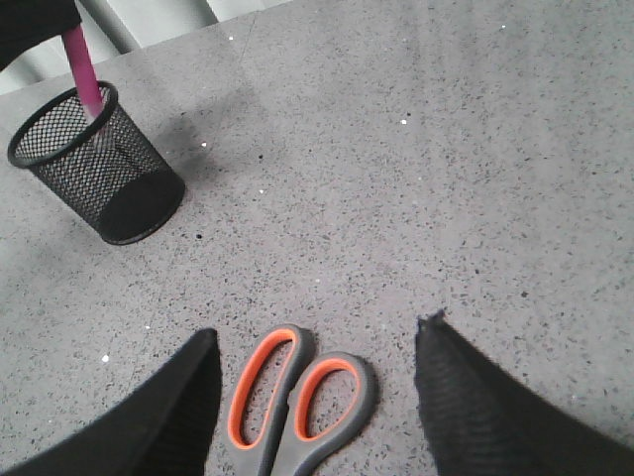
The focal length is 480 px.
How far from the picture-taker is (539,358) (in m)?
0.23

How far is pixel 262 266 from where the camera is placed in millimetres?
325

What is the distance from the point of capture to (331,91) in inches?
16.65

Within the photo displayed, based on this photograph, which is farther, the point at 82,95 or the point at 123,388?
the point at 82,95

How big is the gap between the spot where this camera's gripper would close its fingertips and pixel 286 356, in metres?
0.16

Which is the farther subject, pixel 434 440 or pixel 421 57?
pixel 421 57

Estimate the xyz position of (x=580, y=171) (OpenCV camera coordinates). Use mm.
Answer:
(149, -32, 280)

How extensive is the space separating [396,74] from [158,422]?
0.38m

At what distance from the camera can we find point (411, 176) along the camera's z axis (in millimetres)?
326

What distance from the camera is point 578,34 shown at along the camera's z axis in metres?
0.35

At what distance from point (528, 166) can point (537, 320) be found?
0.10 m

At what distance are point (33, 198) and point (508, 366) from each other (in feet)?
1.56

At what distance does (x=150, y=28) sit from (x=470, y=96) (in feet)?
1.48

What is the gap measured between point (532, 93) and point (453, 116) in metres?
0.05

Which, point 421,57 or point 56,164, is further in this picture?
point 421,57

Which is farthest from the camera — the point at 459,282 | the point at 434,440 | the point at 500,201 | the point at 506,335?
the point at 500,201

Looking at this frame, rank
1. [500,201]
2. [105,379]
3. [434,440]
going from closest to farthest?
[434,440], [500,201], [105,379]

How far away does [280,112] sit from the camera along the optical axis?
432mm

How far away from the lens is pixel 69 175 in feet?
1.16

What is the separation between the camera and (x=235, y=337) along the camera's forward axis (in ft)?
0.97

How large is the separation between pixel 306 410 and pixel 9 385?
231 millimetres

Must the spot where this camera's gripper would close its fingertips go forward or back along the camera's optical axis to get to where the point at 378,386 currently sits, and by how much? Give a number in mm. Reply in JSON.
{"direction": "forward", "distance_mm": 127}

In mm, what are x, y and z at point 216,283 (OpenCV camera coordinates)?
(-71, 38, 330)

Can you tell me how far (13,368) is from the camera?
350 millimetres

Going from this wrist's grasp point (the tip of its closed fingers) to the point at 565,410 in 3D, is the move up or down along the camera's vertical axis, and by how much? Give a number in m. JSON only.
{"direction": "down", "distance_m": 0.046}

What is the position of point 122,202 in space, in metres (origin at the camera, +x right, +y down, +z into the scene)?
(-0.155, -0.020, 0.381)

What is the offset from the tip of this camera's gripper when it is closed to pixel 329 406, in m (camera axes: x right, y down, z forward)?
(0.004, 0.059, 0.130)
